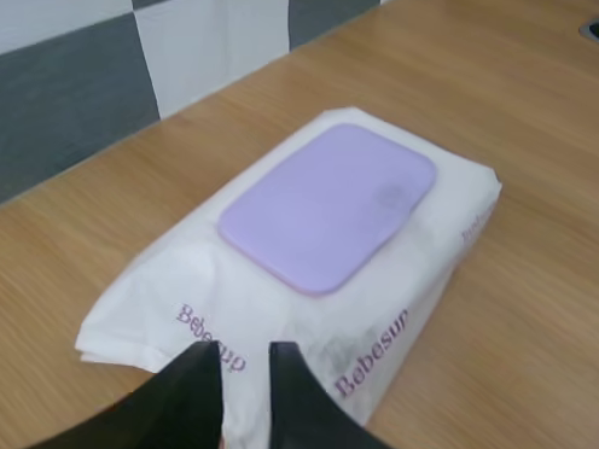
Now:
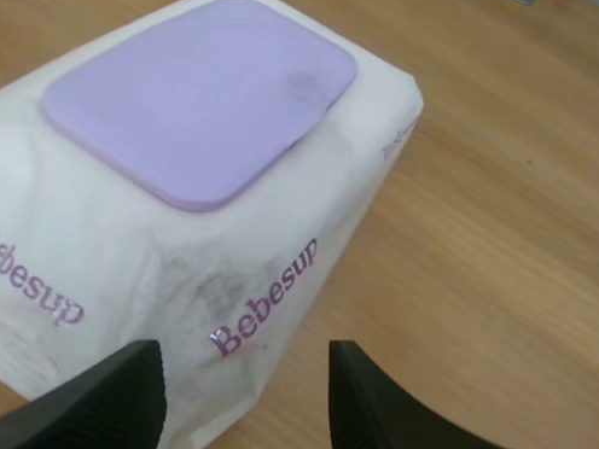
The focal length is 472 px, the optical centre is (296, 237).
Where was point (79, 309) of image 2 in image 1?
[243, 361]
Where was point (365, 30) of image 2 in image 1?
[461, 109]
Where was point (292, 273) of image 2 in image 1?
[389, 336]
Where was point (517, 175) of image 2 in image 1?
out of view
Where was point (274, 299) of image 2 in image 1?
[376, 356]
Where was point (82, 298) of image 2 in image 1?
[245, 354]
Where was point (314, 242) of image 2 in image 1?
[405, 311]
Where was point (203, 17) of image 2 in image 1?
[319, 146]
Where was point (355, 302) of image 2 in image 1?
[448, 356]
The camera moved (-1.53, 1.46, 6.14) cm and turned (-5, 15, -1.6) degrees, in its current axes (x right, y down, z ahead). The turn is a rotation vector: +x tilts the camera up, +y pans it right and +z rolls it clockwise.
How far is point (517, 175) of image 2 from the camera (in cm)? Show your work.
In image 1: out of view, so can't triangulate
Depth by eye ≈ 31.1 cm
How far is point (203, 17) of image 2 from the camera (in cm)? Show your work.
In image 1: (319, 146)
Lens distortion: small
Corrected for the turn = (319, 146) rotated by (5, -15, 1.6) degrees = (196, 99)
Shift in y = 99 − 17 = 82 px
Pixels from centre = 99 − 237 = -138 px
Depth = (focal length × move down − pixels from centre × move ahead) ÷ shift = (472 × 1.46 − (-138) × 6.14) ÷ 82 = (689.12 − (-847.32)) ÷ 82 = 1536.44 ÷ 82 = 18.7 cm
